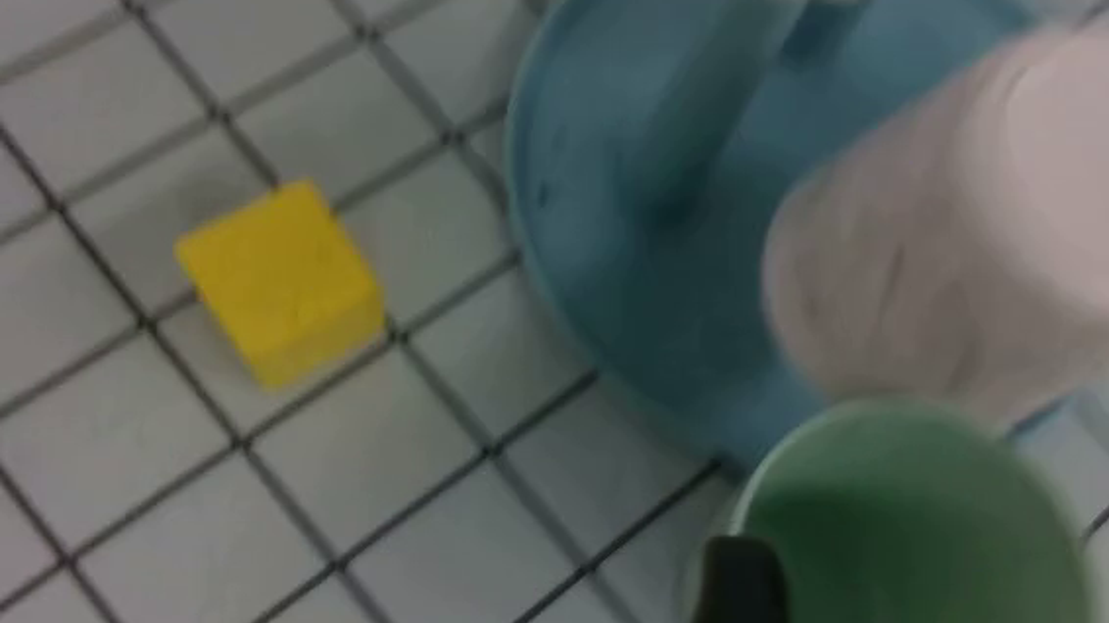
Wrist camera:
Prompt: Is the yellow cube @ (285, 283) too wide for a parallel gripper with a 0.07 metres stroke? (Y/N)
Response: N

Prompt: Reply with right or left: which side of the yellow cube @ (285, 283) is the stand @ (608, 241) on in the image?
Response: right

